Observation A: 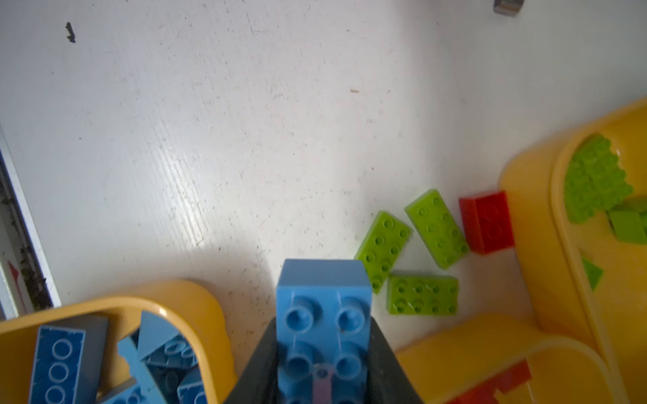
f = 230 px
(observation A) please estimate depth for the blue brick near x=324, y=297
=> 7.2 centimetres.
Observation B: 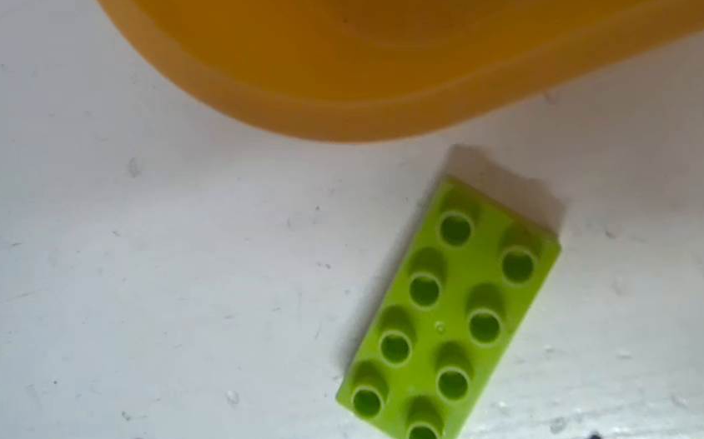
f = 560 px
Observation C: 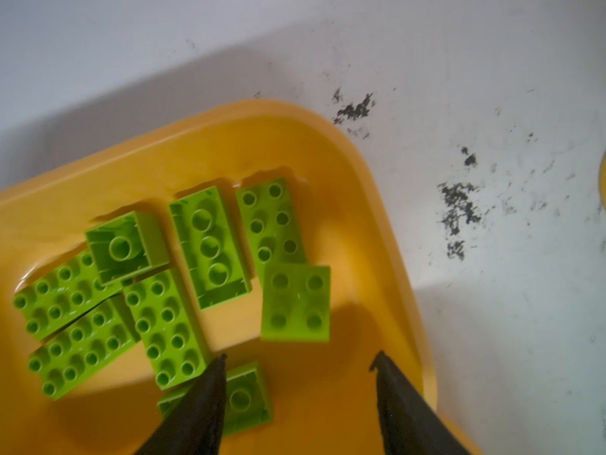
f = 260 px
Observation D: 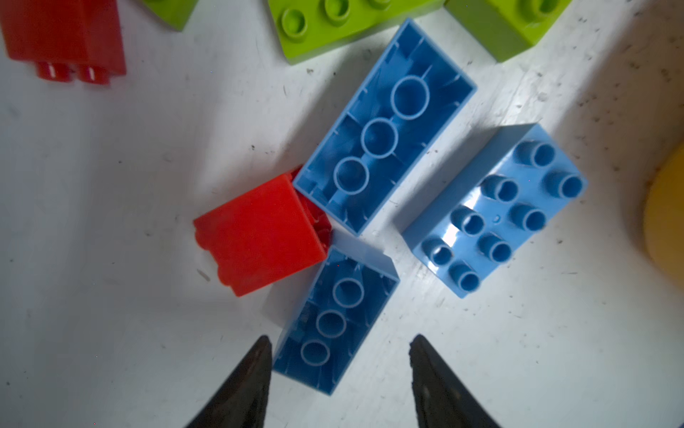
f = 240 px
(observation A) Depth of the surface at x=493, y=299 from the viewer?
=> 22.3 centimetres.
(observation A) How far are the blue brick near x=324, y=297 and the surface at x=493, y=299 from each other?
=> 23.3 centimetres.
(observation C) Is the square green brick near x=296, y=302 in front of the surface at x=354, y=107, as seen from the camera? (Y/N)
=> Y.
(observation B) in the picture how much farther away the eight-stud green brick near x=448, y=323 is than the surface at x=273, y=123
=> 5.9 centimetres.
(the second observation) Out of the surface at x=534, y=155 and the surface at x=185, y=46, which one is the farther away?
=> The surface at x=534, y=155.
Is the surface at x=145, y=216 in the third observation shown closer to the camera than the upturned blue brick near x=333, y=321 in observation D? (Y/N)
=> N.
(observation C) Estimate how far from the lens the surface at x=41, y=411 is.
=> 16.7 centimetres.
